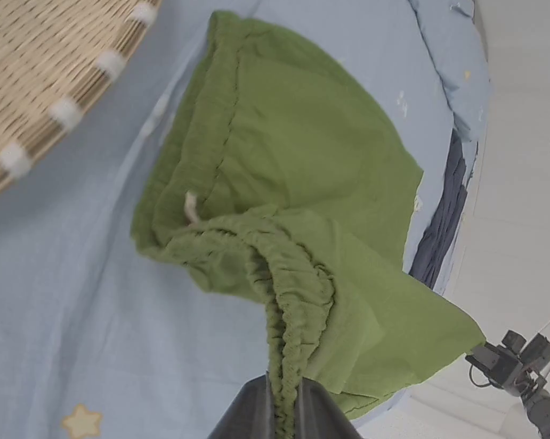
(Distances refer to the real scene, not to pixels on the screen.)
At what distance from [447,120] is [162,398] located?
0.860m

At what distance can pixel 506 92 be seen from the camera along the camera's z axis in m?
1.062

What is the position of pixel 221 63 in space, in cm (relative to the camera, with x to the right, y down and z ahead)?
(-4.1, -11.9, 19.5)

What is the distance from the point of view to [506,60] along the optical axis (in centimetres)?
114.9

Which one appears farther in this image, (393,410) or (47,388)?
(393,410)

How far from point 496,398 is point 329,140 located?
1.033m

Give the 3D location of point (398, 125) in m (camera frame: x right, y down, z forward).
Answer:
(0.213, -0.166, 0.446)

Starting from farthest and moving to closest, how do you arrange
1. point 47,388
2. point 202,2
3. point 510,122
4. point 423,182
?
point 510,122, point 423,182, point 202,2, point 47,388

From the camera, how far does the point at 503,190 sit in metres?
0.912

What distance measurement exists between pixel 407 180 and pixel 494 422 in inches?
35.83

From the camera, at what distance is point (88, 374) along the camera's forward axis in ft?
0.541

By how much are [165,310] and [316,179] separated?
0.610 ft

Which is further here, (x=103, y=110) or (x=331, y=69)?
(x=331, y=69)

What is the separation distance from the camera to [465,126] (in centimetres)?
71.9

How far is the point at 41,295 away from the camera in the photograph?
0.466 ft

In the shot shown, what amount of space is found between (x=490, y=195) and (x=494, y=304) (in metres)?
0.442

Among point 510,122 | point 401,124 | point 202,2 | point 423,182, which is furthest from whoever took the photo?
point 510,122

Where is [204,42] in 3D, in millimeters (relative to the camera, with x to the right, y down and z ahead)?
(-55, -139, 193)

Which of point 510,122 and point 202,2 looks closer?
point 202,2

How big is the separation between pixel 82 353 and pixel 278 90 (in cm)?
26.3

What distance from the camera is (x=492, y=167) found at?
0.974 meters

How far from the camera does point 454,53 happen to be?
54.5 cm

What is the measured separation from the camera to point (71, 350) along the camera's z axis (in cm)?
15.7
